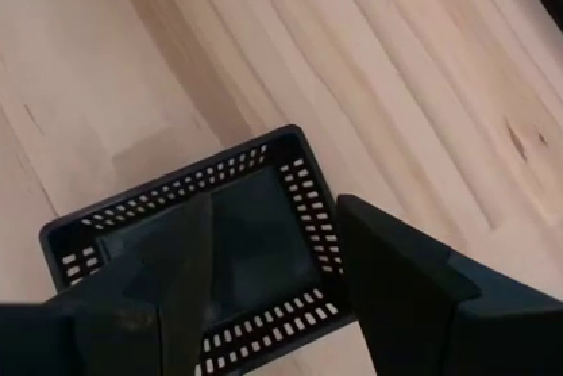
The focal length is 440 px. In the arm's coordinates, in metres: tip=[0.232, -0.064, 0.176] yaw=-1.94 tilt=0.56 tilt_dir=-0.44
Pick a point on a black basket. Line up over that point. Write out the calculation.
Black basket: pixel (276, 310)
Where the gripper would land: (239, 217)
Error right in the picture: about 0.024 m
Error up in the picture: about -0.058 m
Picture right, in the arm's axes = (cos(yaw), sin(yaw)) = (cos(-1.94), sin(-1.94)) = (-0.361, -0.933)
Picture up, in the arm's axes = (-sin(yaw), cos(yaw)) = (0.933, -0.361)
Move = error right * picture right + error up * picture up = 0.024 * (-0.361, -0.933) + (-0.058) * (0.933, -0.361) = (-0.063, -0.001) m
Goal = tip + move = (0.232, -0.064) + (-0.063, -0.001) = (0.169, -0.065) m
Length of the move = sqrt((-0.063)^2 + (-0.001)^2) = 0.063 m
Lined up already (within 0.02 m)? 0.063 >= 0.02, so no
